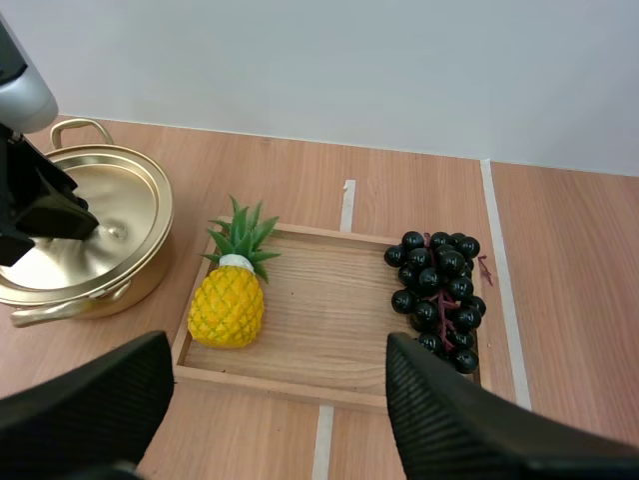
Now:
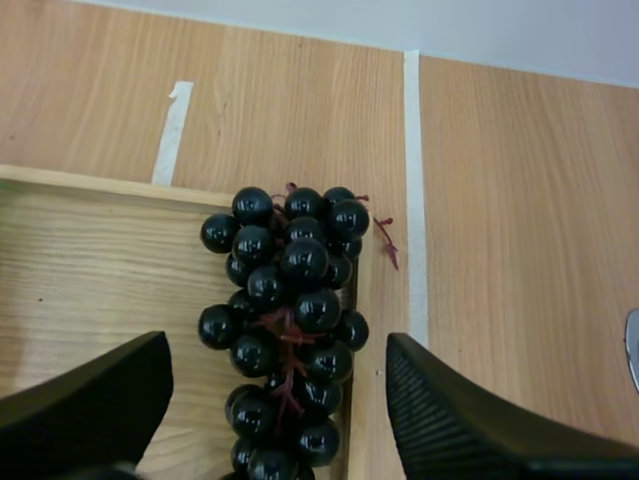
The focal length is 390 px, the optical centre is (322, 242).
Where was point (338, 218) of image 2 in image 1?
[464, 245]
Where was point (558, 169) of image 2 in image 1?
[592, 228]
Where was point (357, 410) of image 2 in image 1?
[482, 356]
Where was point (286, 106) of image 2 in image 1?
[412, 192]
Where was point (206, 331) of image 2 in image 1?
[398, 302]
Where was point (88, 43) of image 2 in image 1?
[295, 160]
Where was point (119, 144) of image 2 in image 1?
[319, 214]
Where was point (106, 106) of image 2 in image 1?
[309, 193]
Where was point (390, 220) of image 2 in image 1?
[485, 256]
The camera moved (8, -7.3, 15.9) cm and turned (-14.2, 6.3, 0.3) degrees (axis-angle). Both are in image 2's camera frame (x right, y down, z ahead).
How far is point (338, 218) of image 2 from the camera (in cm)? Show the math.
Same point in image 1: (464, 245)
Lens distortion: small
With the camera's turn undone = (464, 245) rotated by (14.2, -6.3, -0.3) degrees = (420, 147)
Shift in x = 420 - 338 = 82 px
Pixels from centre = 420 - 322 = 98 px
Depth = (focal length * move right - pixels from centre * move ahead) / shift = (390 * 8 - 98 * 15.9) / 82 = (3120 - 1558.2) / 82 = 1561.8 / 82 = 19.0 cm
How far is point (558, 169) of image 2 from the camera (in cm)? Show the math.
Same point in image 1: (592, 228)
Lens distortion: small
With the camera's turn undone = (592, 228) rotated by (14.2, -6.3, -0.3) degrees = (541, 131)
Shift in y = 131 - 169 = -38 px
Pixels from centre = 131 - 242 = -111 px
Depth = (focal length * move down - pixels from centre * move ahead) / shift = (390 * (-7.3) - (-111) * 15.9) / (-38) = (-2847 - (-1764.9)) / (-38) = -1082.1 / (-38) = 28.5 cm
